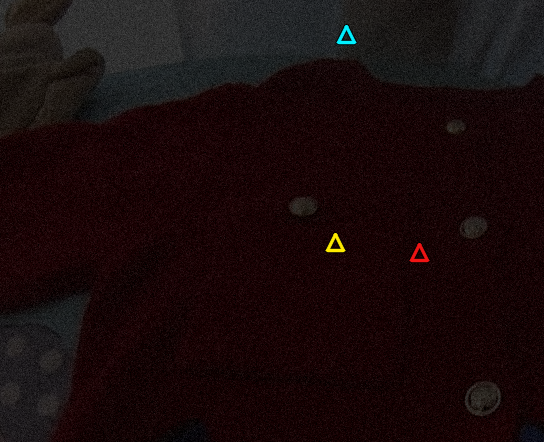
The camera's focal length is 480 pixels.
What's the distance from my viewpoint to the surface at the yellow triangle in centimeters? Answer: Approximately 28.9 cm.
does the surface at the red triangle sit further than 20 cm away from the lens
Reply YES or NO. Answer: YES.
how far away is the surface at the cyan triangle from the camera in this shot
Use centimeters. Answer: Approximately 46.3 cm.
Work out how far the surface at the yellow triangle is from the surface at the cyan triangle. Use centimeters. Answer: Approximately 26.9 cm.
